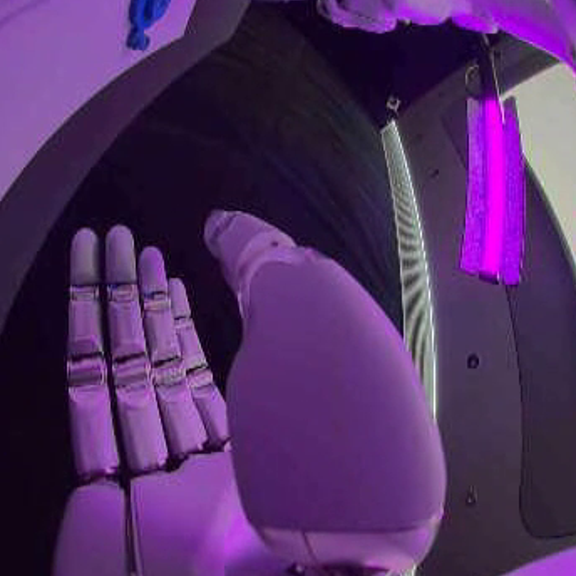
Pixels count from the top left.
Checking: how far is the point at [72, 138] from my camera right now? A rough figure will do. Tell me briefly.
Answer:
The point at [72, 138] sits about 6 inches away.
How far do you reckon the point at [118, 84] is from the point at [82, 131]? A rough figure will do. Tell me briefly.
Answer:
Somewhere around 3 inches.
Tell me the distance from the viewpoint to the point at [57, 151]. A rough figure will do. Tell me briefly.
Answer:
6 inches, roughly.
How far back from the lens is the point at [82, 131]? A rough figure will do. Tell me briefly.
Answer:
About 7 inches.
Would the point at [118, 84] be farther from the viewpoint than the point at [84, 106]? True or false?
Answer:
true
